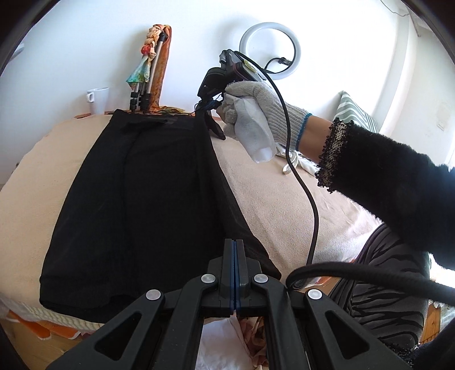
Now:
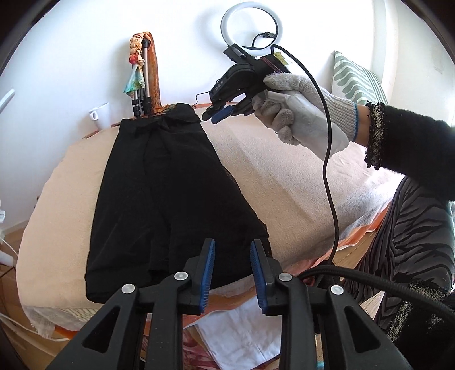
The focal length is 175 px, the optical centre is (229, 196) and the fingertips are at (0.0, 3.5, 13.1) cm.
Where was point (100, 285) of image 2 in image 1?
[56, 293]
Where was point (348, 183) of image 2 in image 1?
[329, 230]
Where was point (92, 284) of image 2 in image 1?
[47, 289]
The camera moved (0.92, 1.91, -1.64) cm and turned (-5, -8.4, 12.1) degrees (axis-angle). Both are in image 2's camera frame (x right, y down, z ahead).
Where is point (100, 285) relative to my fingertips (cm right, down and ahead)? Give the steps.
Same point in image 1: (56, 293)
Lens distortion: too large to triangulate
Depth by eye ≈ 12.4 cm
Right of the camera ≈ -13.1 cm
Down from the camera ≈ 9.1 cm
From the fingertips = (right, down, depth) - fingertips = (-13.1, 9.1, 12.4) - (0.0, 3.5, 13.1) = (-13.1, 5.6, -0.7) cm
Between the fingers? no
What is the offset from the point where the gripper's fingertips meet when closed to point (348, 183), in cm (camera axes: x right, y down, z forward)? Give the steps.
Same point in image 1: (329, 230)
Lens distortion: too large to triangulate
Depth by eye ≈ 25.9 cm
Right of the camera ≈ 21.2 cm
Down from the camera ≈ -2.3 cm
From the fingertips = (right, down, depth) - fingertips = (21.2, -2.3, 25.9) - (0.0, 3.5, 13.1) = (21.2, -5.8, 12.8) cm
Between the fingers? no
